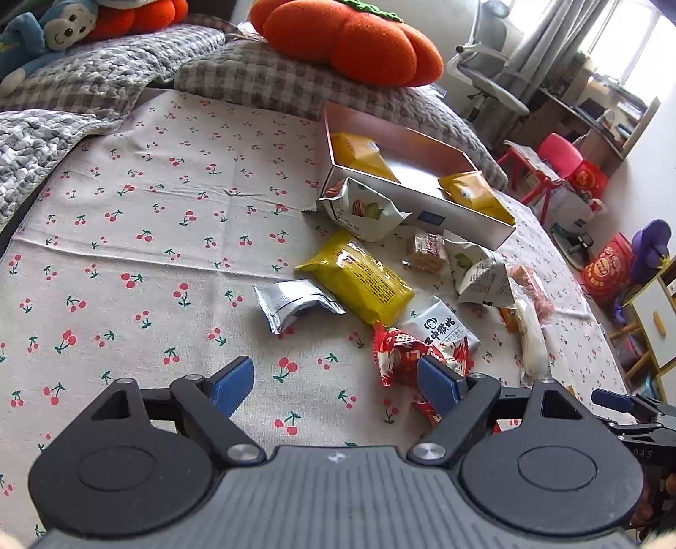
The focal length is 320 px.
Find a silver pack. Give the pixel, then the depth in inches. (292, 302), 8.0 in
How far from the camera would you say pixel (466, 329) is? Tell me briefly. 9.7 in, roughly.
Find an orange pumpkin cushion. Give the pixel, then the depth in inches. (350, 38), 13.5 in
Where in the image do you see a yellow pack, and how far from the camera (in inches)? (359, 277), 9.1 in
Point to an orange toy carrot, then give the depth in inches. I don't see an orange toy carrot.
